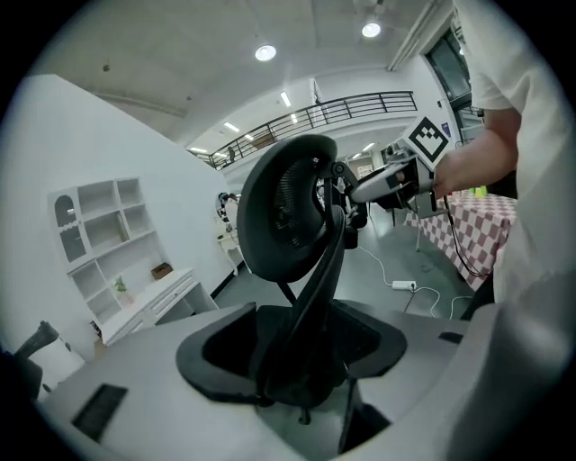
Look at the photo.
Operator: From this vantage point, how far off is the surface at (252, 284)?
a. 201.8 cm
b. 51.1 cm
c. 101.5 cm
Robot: a.
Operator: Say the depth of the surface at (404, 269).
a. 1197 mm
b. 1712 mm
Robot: a.
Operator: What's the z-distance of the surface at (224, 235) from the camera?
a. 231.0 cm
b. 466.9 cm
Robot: a.
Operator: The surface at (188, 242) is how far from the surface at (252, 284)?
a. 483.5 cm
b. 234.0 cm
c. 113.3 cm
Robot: c.
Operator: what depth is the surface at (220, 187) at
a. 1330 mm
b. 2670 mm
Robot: b.
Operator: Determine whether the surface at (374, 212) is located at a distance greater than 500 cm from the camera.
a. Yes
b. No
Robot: b.
